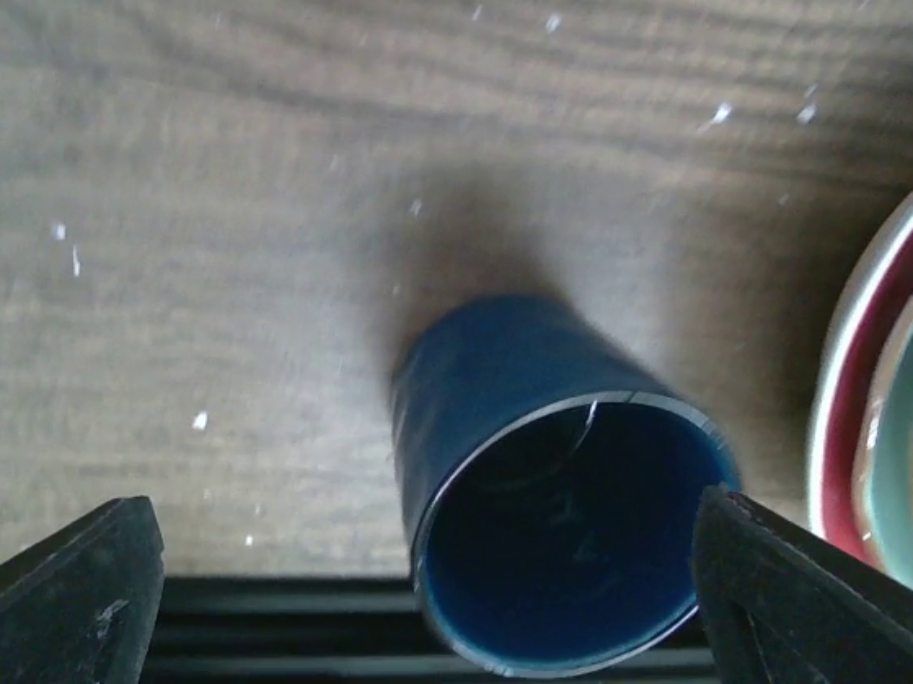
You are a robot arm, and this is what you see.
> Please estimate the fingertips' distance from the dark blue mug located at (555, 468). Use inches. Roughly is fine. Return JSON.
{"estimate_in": 6}
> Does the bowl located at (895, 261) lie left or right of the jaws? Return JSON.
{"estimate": "right"}
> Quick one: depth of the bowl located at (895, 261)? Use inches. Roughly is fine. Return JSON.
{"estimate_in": 7}
